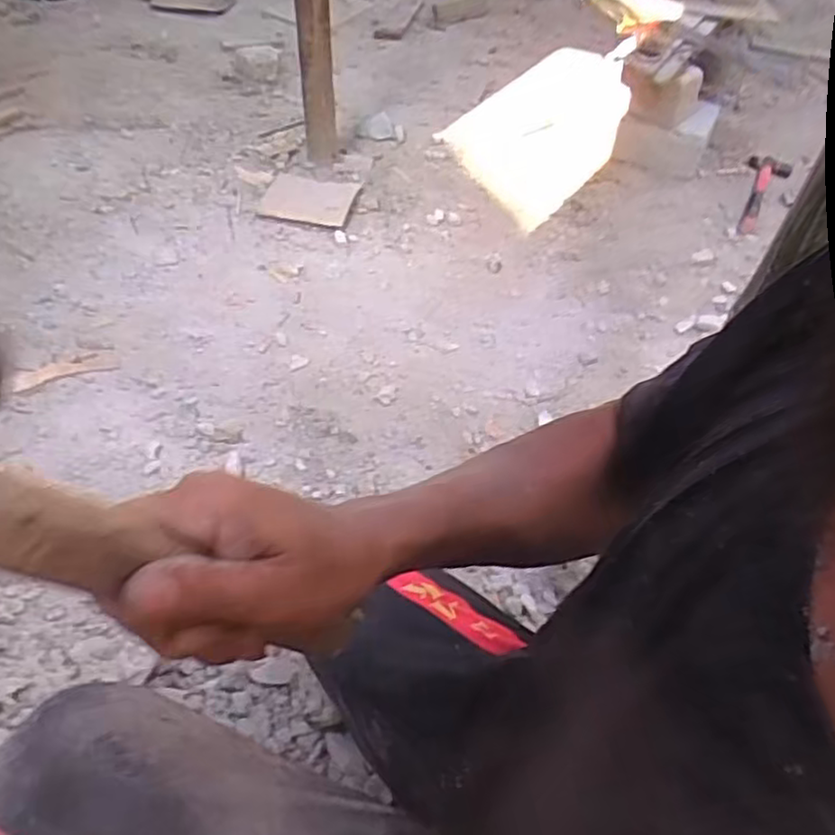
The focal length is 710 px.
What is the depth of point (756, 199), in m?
1.589
